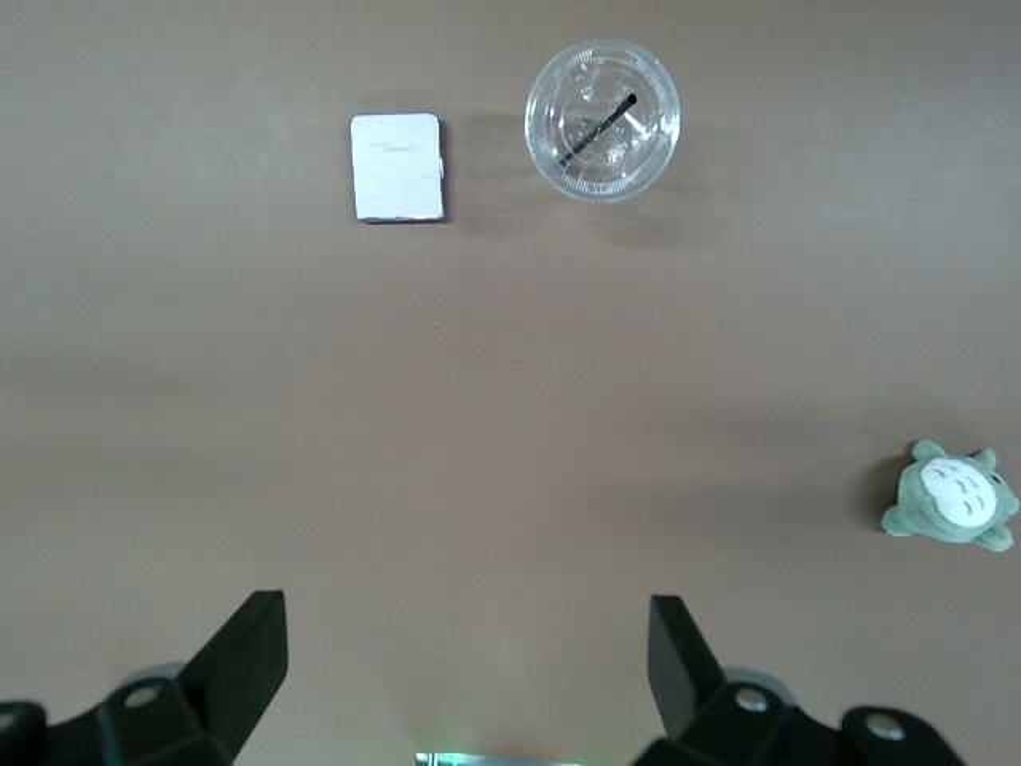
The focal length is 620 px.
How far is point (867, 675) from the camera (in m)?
0.626
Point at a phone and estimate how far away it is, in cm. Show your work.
Location: (396, 168)
Edge pixels: (395, 113), (400, 220)
Apparent size = √((400 - 395)² + (220 - 113)²) = 107 px
True size ≈ 8.6 cm
Distance = focal length × true size / apparent size = 620 × 8.6 / 107 = 49.8 cm
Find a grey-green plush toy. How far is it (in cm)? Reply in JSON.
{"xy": [953, 497], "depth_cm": 51.5}
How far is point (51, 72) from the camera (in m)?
0.524
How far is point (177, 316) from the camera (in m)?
0.566
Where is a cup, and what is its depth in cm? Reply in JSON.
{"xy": [603, 118], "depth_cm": 39.5}
